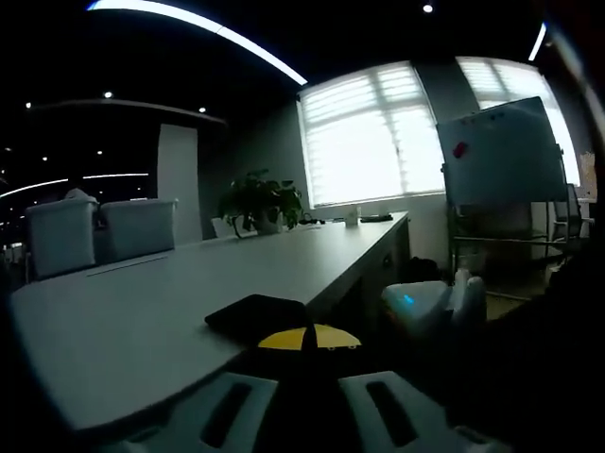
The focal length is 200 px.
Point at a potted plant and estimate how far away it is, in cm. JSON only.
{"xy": [255, 198], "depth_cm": 91.1}
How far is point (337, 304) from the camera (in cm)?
18.3
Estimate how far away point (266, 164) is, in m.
2.919
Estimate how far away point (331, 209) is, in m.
2.423
